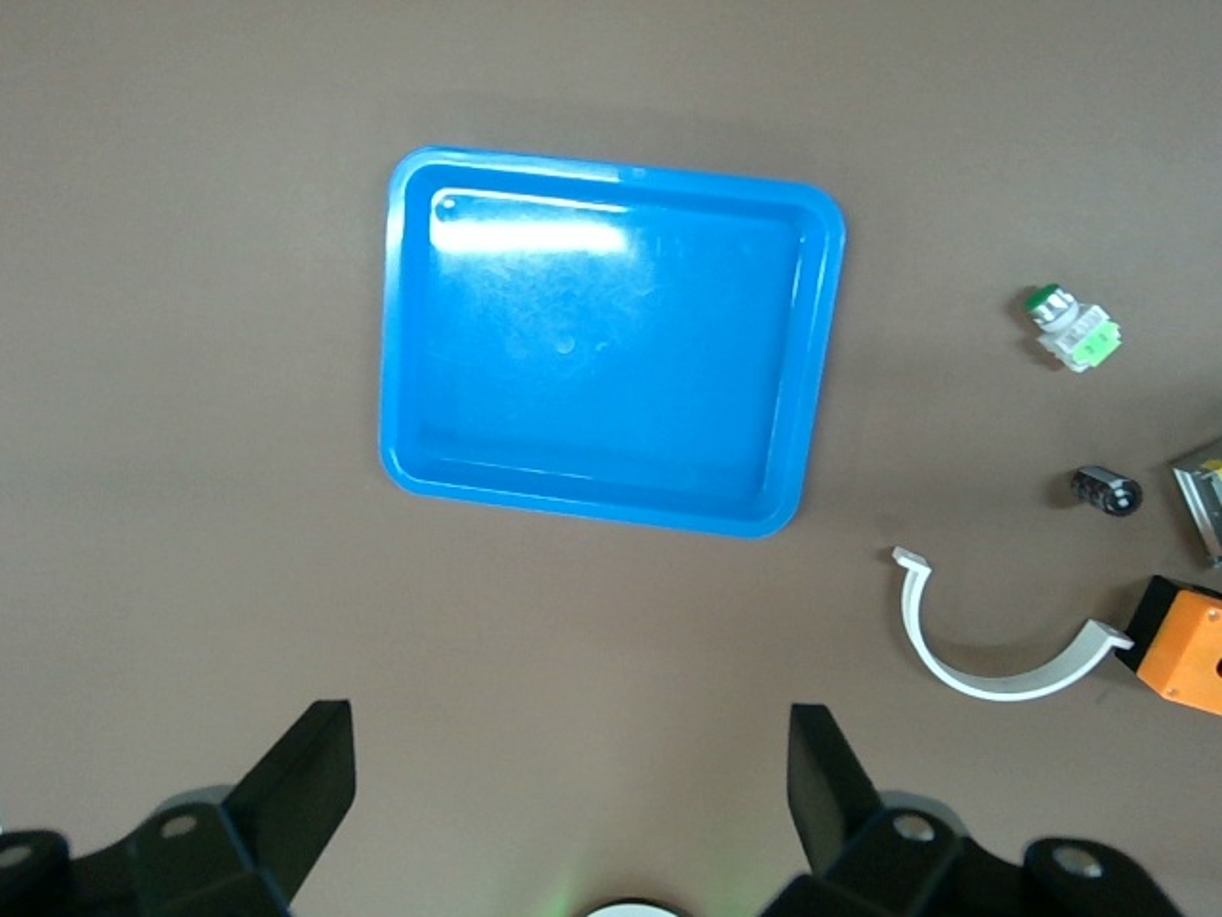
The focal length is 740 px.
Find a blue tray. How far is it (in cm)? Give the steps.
Location: (604, 348)
Edges: (385, 318), (822, 365)
Size in pixels = sqrt((822 - 385)**2 + (365 - 318)**2) = 440 px
Real size ~ 32.9 cm
Depth = focal length * real size / size in pixels = 740 * 32.9 / 440 = 55.3 cm
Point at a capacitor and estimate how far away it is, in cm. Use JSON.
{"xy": [1110, 491], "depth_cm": 53.0}
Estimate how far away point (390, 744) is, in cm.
68.0
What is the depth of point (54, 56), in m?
0.558
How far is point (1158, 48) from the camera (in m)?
0.500
